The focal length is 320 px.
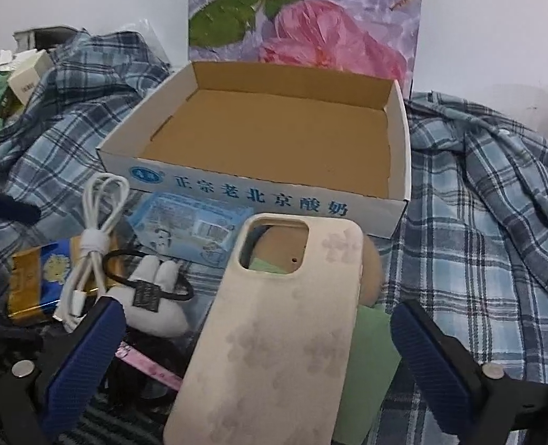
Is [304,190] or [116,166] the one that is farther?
[116,166]

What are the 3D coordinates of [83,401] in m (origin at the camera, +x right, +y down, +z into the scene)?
(-0.052, 0.051, 0.069)

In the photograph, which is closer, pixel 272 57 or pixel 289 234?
pixel 289 234

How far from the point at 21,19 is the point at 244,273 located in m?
0.82

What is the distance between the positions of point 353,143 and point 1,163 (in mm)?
384

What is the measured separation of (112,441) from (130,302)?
7.3cm

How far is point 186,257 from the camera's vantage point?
20.5cm

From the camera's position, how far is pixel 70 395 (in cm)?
6.3

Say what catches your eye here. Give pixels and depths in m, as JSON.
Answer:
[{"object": "green sheet", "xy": [367, 383], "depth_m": 0.137}, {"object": "open cardboard box", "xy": [257, 188], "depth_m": 0.213}, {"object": "white plush toy", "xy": [160, 321], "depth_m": 0.152}, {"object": "blue plaid shirt", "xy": [494, 251], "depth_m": 0.198}, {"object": "blue wipes packet", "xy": [193, 225], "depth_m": 0.195}, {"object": "beige phone case", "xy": [283, 356], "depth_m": 0.137}]

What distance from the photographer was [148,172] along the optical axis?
23.1cm

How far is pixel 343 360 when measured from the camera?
13.2cm

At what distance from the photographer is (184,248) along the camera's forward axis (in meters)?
0.20

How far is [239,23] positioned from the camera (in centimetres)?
34.7

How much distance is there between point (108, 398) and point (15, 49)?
882mm

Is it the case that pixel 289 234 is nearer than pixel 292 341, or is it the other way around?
pixel 292 341

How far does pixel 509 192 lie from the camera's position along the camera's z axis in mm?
224

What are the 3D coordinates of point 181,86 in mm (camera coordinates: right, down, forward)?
(-103, -153, 331)

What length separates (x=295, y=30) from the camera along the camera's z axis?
1.082 feet
